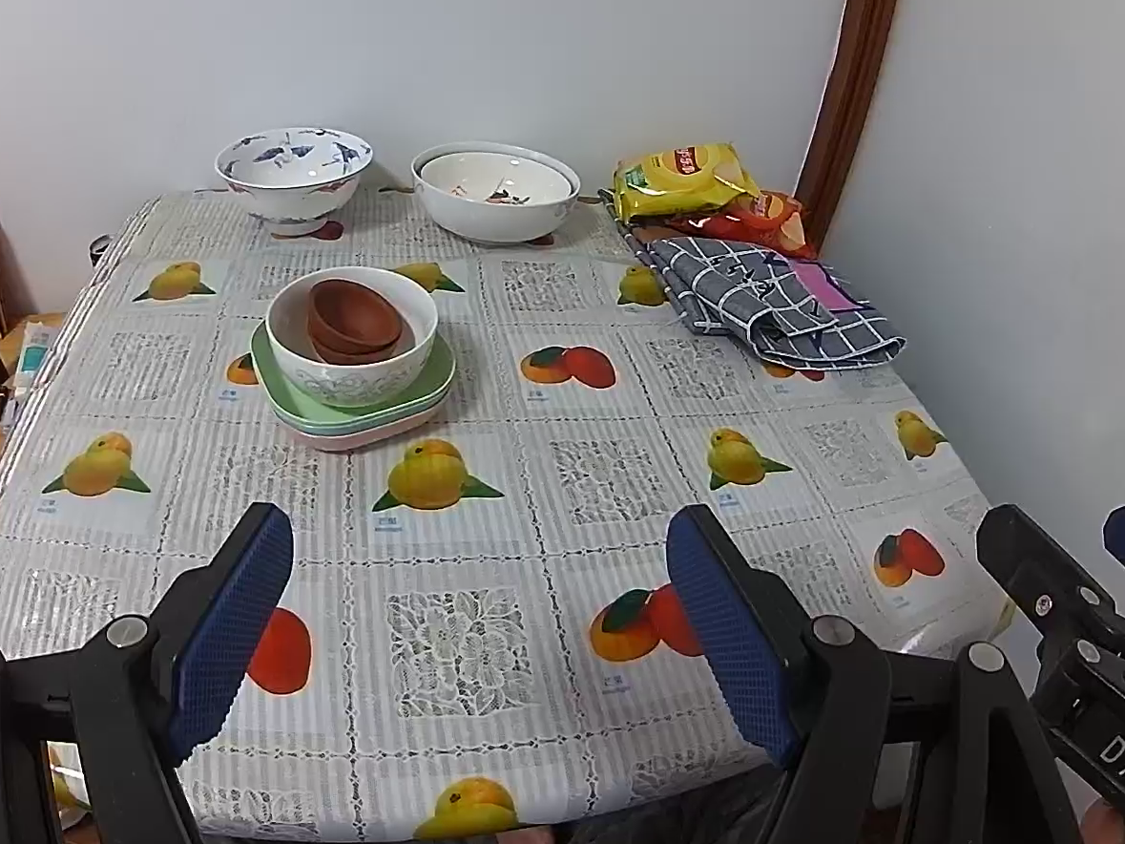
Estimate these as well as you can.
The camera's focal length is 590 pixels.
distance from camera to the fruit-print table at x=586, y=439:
441 mm
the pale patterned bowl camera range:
369 mm
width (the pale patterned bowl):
117 mm
